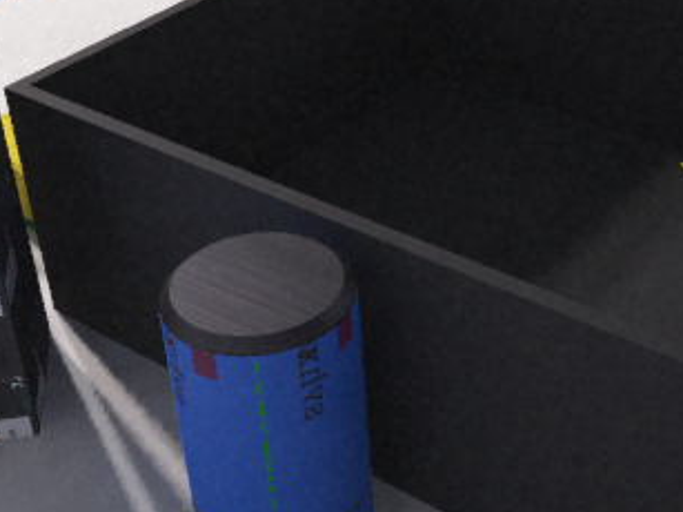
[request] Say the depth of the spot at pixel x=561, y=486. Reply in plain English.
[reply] 18.2 inches from the camera.
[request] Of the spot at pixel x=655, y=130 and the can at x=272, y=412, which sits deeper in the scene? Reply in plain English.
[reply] It would be the spot at pixel x=655, y=130.
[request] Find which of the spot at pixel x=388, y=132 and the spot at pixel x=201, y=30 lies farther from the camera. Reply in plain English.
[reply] The spot at pixel x=388, y=132.
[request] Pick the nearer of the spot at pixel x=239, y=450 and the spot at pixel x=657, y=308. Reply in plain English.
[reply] The spot at pixel x=239, y=450 is closest.
